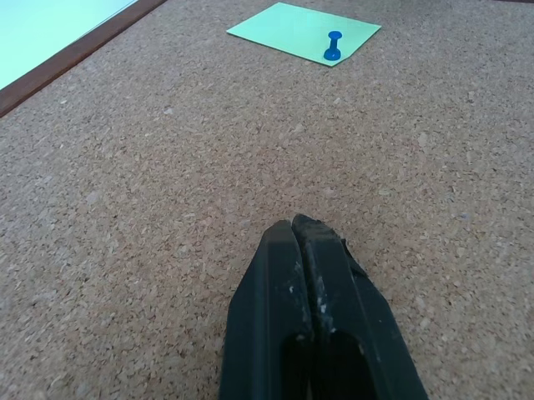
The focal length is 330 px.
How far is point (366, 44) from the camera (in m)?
0.178
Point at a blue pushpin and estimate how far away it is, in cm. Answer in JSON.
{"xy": [332, 46], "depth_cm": 16.9}
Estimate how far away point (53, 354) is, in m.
0.090
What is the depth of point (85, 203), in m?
0.122
